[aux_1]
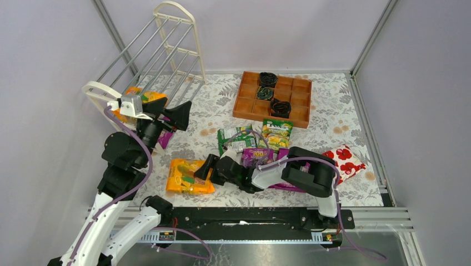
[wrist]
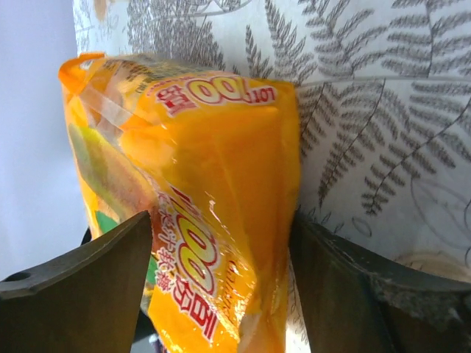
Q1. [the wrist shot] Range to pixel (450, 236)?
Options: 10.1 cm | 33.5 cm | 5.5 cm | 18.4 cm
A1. 10.1 cm

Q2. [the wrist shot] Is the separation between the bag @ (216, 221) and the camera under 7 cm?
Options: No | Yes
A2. No

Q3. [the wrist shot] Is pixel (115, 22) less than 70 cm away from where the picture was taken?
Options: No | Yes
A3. Yes

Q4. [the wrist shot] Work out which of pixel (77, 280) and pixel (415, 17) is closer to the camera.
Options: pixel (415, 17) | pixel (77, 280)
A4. pixel (77, 280)

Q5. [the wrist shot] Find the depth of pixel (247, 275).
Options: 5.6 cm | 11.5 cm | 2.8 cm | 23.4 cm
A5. 11.5 cm

